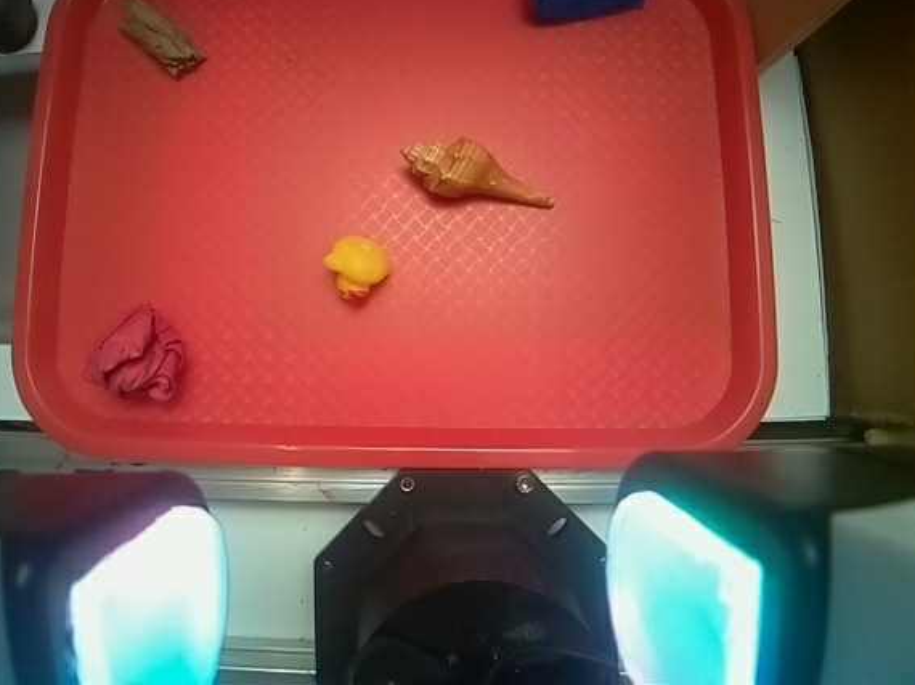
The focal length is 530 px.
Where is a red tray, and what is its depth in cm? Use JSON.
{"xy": [394, 438], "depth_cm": 28.7}
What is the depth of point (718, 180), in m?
0.310
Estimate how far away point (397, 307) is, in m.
0.302
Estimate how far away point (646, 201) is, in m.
0.308
